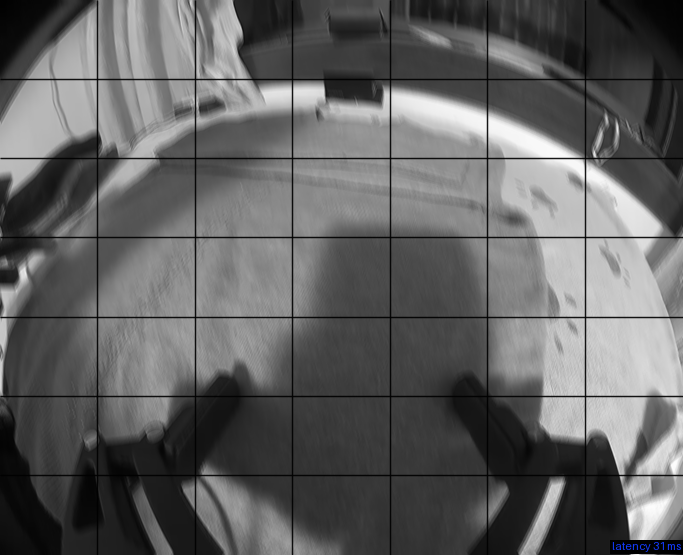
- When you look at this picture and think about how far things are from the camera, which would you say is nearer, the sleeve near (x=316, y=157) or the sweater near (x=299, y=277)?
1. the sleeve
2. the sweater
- 2.
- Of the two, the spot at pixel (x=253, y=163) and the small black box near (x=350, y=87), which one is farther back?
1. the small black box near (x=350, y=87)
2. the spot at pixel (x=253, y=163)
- 1.
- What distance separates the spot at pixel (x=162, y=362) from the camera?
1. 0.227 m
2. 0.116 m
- 2.
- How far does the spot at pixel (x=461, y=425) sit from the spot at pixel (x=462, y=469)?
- 0.020 m
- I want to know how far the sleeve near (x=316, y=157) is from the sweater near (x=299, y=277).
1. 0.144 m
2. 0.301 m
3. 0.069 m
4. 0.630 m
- 1.
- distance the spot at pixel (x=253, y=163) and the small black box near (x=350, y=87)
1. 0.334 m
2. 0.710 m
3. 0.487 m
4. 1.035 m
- 1.
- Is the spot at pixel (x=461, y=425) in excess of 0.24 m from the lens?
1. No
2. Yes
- 1.
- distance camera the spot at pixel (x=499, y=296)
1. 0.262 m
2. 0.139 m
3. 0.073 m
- 2.
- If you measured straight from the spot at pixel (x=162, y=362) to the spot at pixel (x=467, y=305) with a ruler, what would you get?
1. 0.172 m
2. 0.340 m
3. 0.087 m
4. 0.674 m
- 1.
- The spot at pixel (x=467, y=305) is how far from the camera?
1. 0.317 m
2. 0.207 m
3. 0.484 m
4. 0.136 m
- 4.
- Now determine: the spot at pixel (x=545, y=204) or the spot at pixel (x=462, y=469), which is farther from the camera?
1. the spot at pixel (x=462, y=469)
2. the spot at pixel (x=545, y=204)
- 2.
